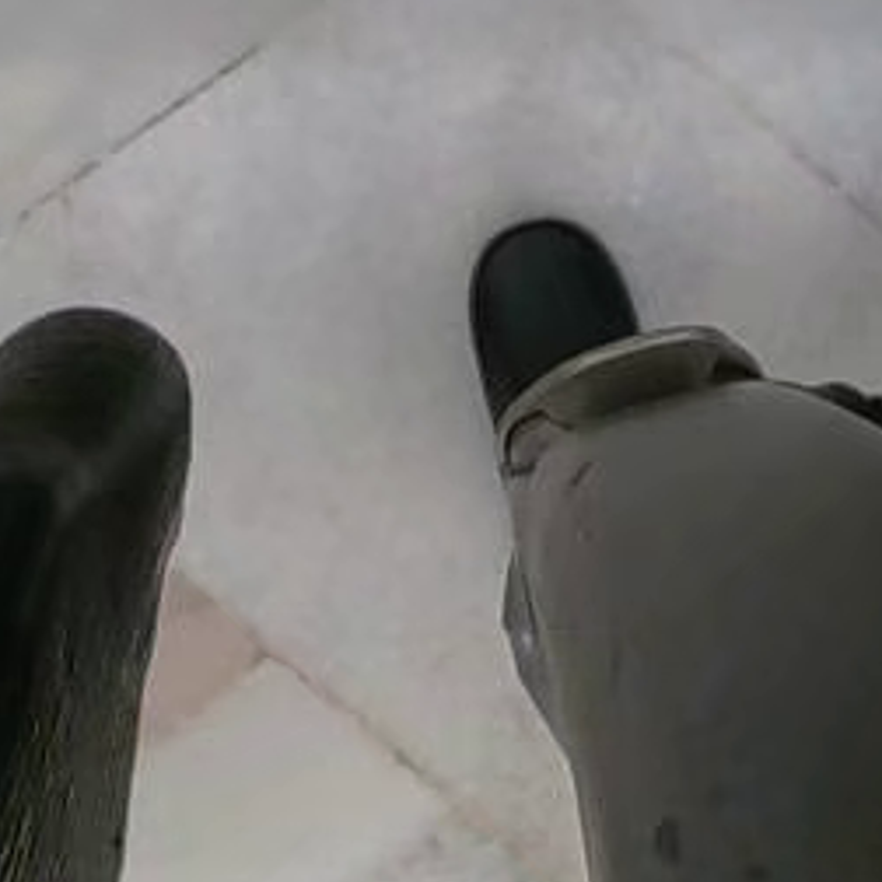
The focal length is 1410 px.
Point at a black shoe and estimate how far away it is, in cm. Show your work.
Pixel: (551, 295)
Endpoints: (473, 344), (609, 258)
Size in pixels = sqrt((609 - 473)^2 + (344 - 258)^2) = 161 px
Physical size ≈ 6.7 cm
Depth = focal length * physical size / size in pixels = 1410 * 6.7 / 161 = 58.7 cm
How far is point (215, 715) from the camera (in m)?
0.62
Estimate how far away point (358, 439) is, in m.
0.61
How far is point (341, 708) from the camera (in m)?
0.62
